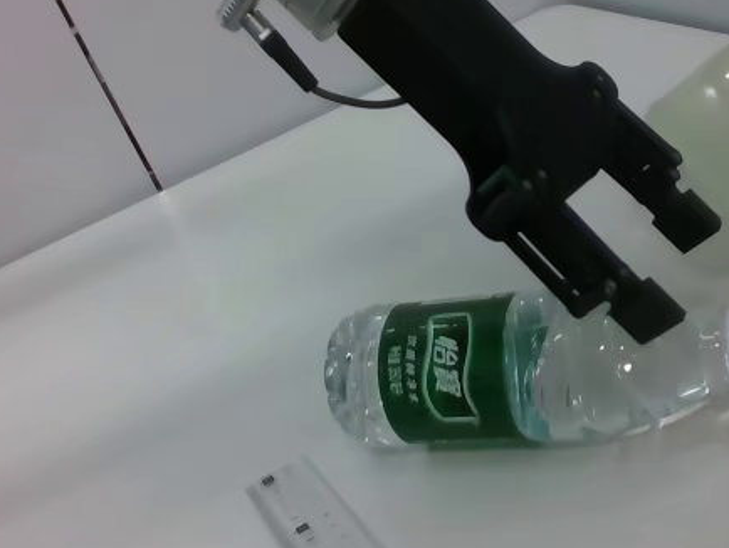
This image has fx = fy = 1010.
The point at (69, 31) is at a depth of 0.793 m.
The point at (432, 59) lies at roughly 0.326 m from the camera.
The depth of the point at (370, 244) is 0.623 m.
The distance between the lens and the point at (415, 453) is 0.430 m.
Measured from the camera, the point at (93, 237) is 0.807 m away.
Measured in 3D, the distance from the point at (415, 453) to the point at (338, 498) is 0.037 m.
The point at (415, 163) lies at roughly 0.708 m from the camera.
